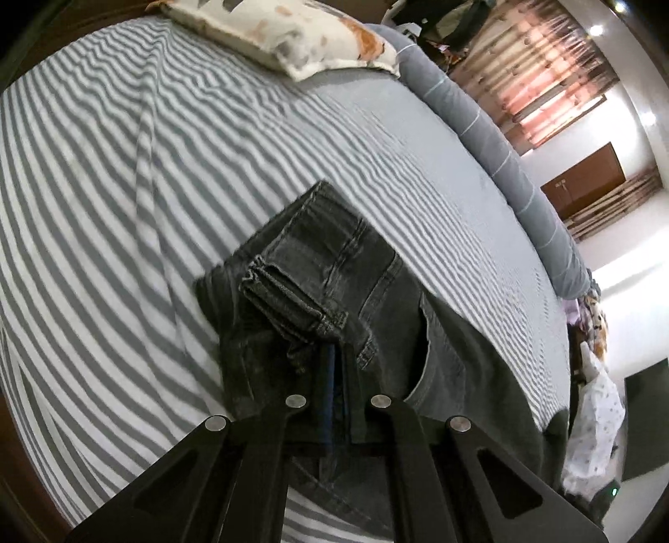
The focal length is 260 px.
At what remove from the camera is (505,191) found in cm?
79.4

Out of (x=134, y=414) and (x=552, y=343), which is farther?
(x=552, y=343)

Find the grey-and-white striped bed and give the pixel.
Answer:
[104,188]

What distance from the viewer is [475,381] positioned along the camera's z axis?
0.778 ft

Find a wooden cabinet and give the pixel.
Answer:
[586,179]

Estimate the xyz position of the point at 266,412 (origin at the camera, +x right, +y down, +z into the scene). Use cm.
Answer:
(-2.1, 4.0, 6.9)

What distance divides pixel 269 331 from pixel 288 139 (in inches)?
8.33

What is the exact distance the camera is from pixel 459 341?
25.5 centimetres

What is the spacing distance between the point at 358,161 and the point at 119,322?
1.003 feet

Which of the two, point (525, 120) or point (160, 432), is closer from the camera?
point (160, 432)

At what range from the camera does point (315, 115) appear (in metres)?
0.295

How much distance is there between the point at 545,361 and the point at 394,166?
65.3 centimetres

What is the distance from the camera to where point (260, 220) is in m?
0.192

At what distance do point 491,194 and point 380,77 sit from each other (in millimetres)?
506

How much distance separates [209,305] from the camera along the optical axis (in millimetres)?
143

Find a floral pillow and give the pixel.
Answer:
(292,33)

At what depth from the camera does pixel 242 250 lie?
0.161m

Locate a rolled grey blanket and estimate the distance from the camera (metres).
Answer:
(501, 158), 0.739 metres

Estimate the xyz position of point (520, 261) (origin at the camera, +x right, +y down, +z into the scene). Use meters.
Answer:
(0.538, -0.056, 0.609)

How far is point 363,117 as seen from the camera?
369mm

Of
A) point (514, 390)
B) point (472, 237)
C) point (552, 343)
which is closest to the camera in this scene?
point (514, 390)
